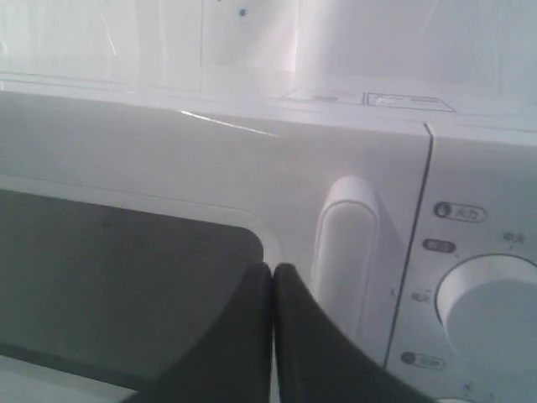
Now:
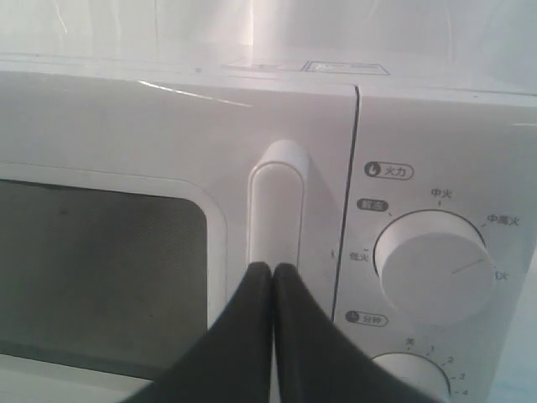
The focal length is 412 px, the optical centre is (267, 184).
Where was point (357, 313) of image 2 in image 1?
[413, 355]
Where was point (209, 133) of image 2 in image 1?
[276, 166]
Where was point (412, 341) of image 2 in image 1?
[469, 387]
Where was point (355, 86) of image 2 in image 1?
[424, 124]
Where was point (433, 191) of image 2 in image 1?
[505, 236]
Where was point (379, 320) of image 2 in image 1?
[437, 363]
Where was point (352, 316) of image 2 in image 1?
[408, 358]
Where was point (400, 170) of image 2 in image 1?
[472, 213]
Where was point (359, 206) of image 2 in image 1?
[425, 247]
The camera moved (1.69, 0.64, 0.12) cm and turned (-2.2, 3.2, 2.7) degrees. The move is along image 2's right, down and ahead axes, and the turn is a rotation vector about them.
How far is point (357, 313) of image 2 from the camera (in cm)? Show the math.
In image 1: (413, 355)
Lens distortion: small
With the camera's turn undone = (413, 355) rotated by (2.2, -3.2, -2.7) degrees = (393, 328)
Parallax in x = 393 - 357 = 36 px
Pixels from centre = 393 - 267 = 126 px
Depth = (focal length * move right - pixels from centre * move ahead) / parallax = (412 * 1.69 - 126 * 0.12) / 36 = (696.28 - 15.12) / 36 = 681.16 / 36 = 18.9 cm
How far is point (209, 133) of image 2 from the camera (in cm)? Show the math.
In image 1: (276, 166)
Lens distortion: small
With the camera's turn undone = (276, 166) rotated by (2.2, -3.2, -2.7) degrees = (252, 150)
Parallax in x = 252 - 209 = 43 px
Pixels from centre = 252 - 267 = -15 px
Depth = (focal length * move right - pixels from centre * move ahead) / parallax = (412 * 1.69 - (-15) * 0.12) / 43 = (696.28 - (-1.8)) / 43 = 698.08 / 43 = 16.2 cm
